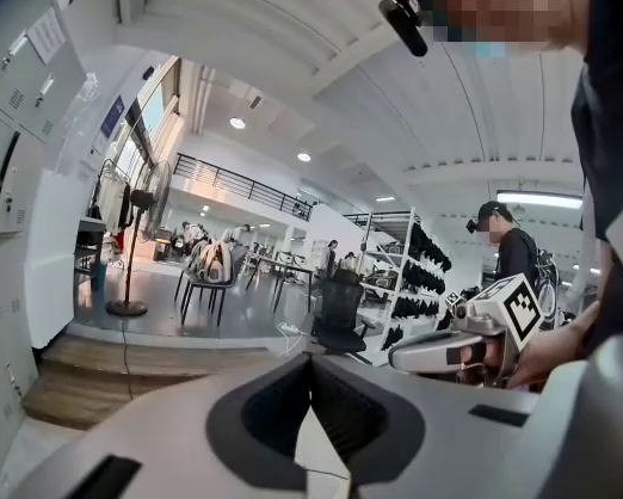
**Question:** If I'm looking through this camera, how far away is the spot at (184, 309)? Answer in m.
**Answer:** 1.43 meters

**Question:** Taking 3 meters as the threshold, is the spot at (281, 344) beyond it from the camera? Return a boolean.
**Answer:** false

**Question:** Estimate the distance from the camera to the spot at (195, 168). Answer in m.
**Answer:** 5.58 meters

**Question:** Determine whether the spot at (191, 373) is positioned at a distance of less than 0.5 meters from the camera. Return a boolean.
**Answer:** false

